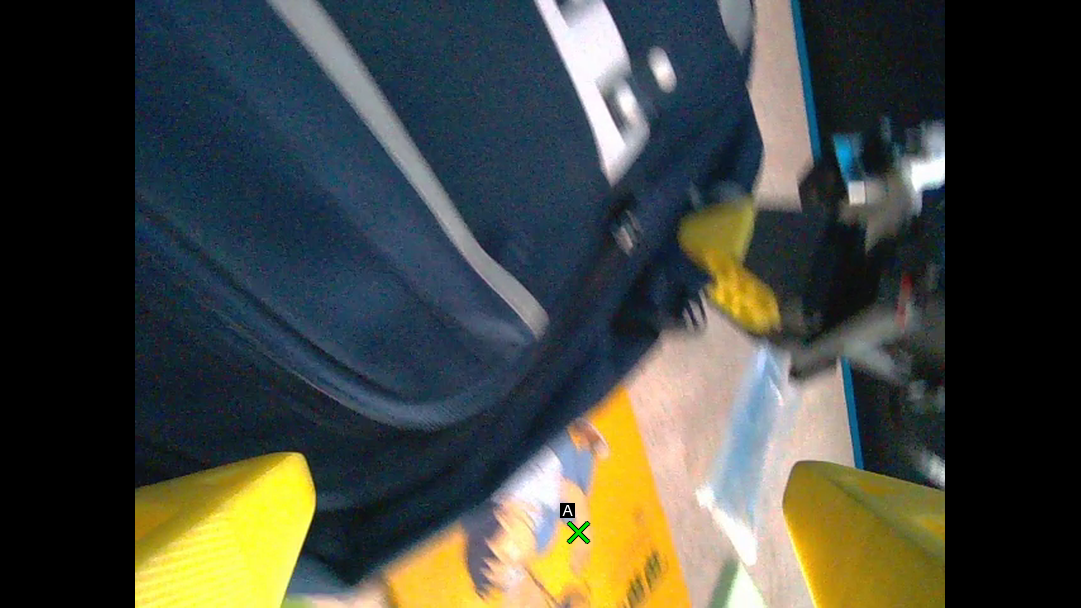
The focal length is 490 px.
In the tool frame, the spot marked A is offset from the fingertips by 0.6 inches right, 5.2 inches down and 3.6 inches forward.
